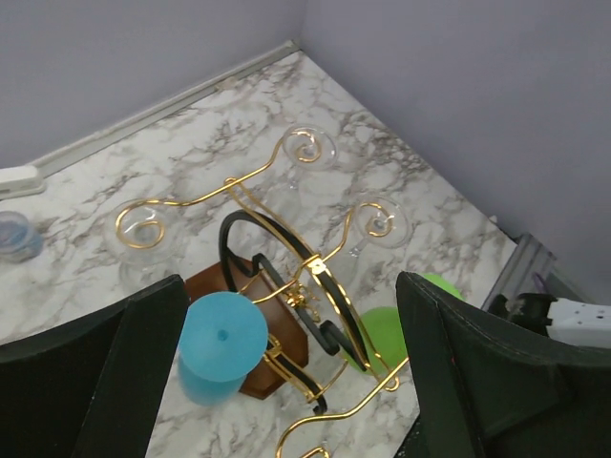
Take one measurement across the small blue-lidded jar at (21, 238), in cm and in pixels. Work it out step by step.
Actual span ≈ 6.5 cm
Opposite edges: (21, 215), (21, 260)
Span in the image = 260 − 215 = 45 px
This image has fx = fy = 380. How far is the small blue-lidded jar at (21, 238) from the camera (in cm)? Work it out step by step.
Depth = focal length × actual span / span in the image = 380 × 6.5 / 45 = 54.9 cm
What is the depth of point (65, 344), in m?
0.079
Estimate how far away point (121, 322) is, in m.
0.097
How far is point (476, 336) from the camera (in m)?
0.083
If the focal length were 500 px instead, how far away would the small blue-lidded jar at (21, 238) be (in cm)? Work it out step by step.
Depth = focal length × actual span / span in the image = 500 × 6.5 / 45 = 72.2 cm
